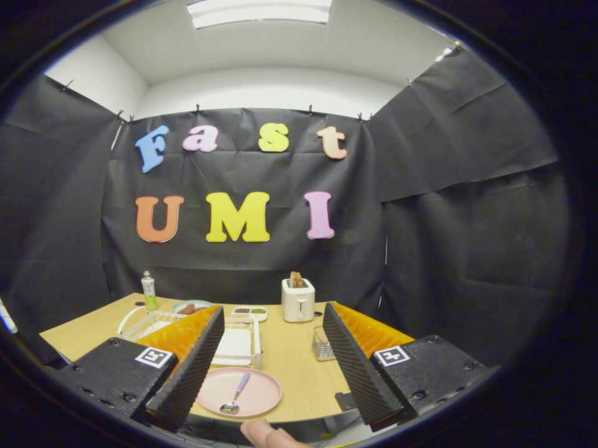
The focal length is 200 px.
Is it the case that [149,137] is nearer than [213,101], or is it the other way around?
[149,137]

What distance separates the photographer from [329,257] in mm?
1098

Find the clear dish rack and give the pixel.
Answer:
[238, 346]

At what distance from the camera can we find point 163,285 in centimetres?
87.0

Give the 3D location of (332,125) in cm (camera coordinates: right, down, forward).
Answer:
(25.2, -77.0, 120.3)

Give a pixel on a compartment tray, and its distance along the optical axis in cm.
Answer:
(251, 312), 74.9 cm

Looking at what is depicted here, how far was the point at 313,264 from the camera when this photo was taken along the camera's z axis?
3.521 feet

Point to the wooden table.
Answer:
(294, 361)

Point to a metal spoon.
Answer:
(235, 396)

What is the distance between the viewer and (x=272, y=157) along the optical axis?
1.089 m

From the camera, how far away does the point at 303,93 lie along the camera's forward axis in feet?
3.980

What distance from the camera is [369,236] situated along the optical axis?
1141mm

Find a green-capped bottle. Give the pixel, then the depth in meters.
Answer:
[149, 291], 0.629 meters

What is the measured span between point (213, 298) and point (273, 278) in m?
0.352

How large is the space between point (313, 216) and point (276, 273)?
40.5cm

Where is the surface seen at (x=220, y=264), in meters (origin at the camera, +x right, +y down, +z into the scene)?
(-0.401, 0.243, 0.966)

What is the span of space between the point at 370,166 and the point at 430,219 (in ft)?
1.927

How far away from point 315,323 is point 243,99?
157.6 cm

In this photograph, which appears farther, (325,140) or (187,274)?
(325,140)

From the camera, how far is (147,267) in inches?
33.72

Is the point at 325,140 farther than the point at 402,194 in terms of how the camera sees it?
Yes

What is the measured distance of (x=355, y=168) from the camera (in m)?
1.181

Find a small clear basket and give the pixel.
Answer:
[322,346]
